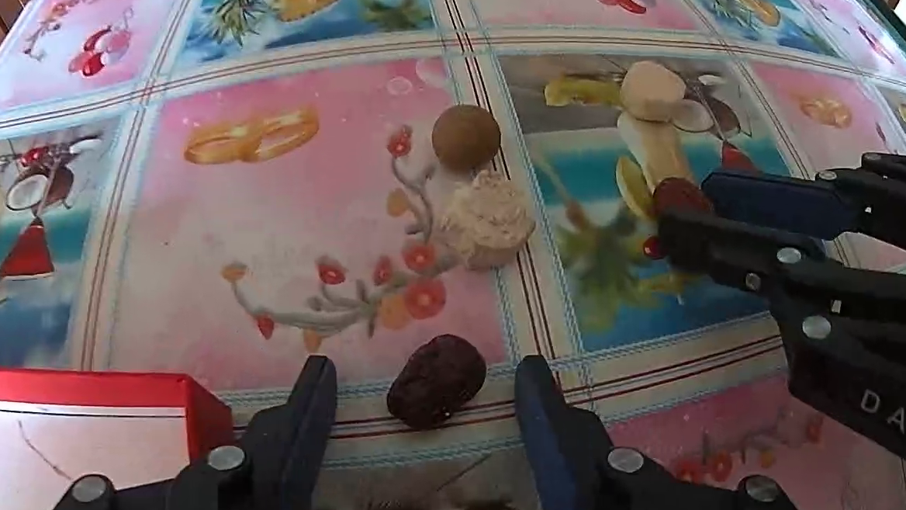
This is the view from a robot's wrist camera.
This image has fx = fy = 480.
1. With pixel rows counted downward from the top edge, which has the larger row number, the dark red date or the pale cake?
the dark red date
2. If you crop this photo a little at a time from the top edge, which of the dark red date or the pale cake gets cut off first?
the pale cake
